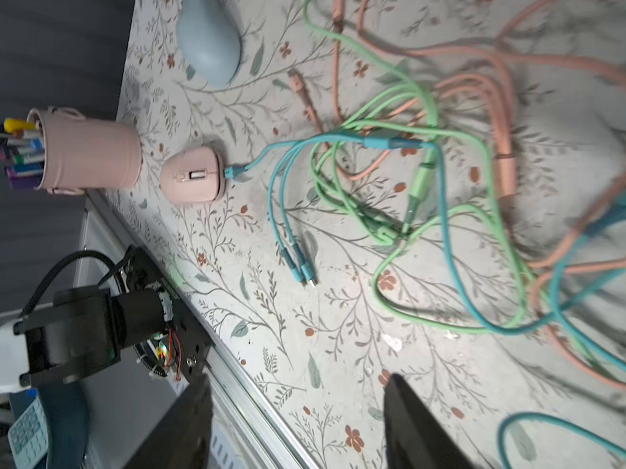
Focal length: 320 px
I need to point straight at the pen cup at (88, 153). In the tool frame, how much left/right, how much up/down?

0.281 meters left, then 0.040 meters down

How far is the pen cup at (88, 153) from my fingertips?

0.446 meters

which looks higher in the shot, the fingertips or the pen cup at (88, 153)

the pen cup at (88, 153)

